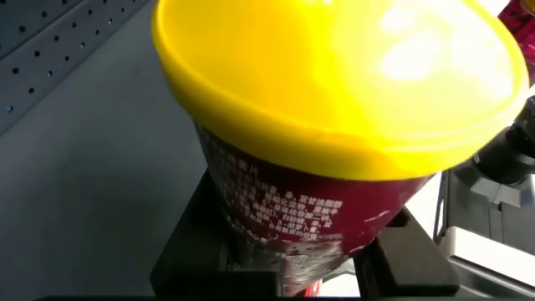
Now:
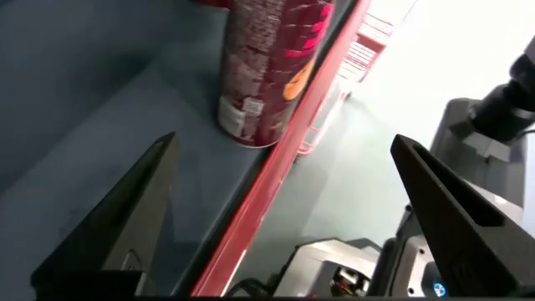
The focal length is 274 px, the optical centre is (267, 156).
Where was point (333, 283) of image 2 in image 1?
out of view
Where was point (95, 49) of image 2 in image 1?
[73, 213]
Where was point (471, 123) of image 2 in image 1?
[477, 168]
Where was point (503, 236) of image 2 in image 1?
on the gripper
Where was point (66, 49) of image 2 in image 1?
[36, 221]
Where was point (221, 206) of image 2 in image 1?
out of view
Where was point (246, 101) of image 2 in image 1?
out of view
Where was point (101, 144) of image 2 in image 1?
out of view
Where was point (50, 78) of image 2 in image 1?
[20, 272]
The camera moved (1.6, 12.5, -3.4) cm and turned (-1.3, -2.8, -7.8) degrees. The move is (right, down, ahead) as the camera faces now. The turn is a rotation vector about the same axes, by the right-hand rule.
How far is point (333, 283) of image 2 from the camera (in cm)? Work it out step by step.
In image 1: out of view, so can't triangulate
Depth: about 99.4 cm
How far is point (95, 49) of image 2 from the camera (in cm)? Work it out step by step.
In image 1: (73, 213)
Lens distortion: small
Without the rotation = (73, 213) rotated by (1.3, 2.8, 7.8) degrees = (88, 180)
Parallax in y = 180 - 49 = 131 px
Pixels from centre = 180 - 156 = 24 px
Depth = (focal length * move down - pixels from centre * move ahead) / parallax = (274 * 12.5 - 24 * (-3.4)) / 131 = (3425 - (-81.6)) / 131 = 3506.6 / 131 = 26.8 cm
